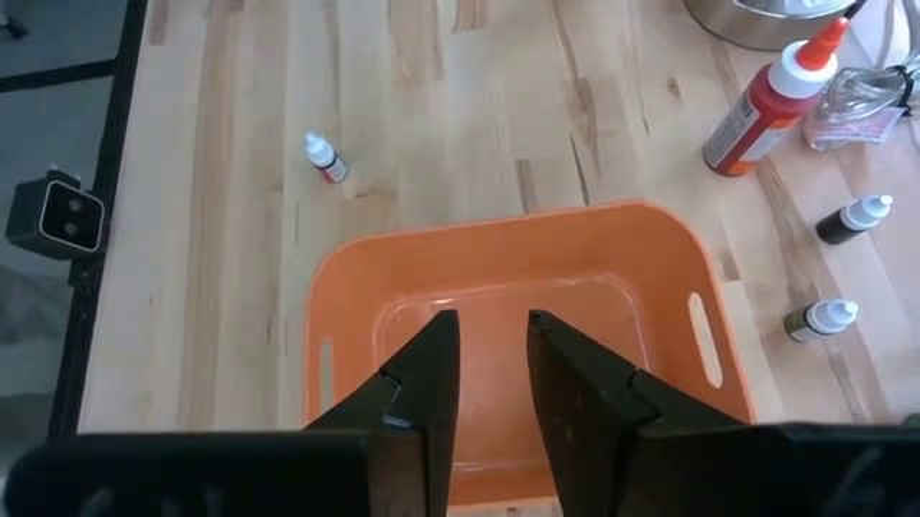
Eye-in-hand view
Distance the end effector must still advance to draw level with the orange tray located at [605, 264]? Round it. 18 cm
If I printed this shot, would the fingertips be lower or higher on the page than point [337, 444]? higher
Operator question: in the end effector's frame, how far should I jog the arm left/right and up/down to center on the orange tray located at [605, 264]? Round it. 8 cm to the right, 5 cm down
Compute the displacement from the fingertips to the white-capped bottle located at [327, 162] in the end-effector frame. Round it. 10 cm to the left, 0 cm up, 24 cm forward
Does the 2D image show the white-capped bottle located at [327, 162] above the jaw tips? yes
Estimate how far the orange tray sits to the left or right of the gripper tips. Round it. 8 cm to the right
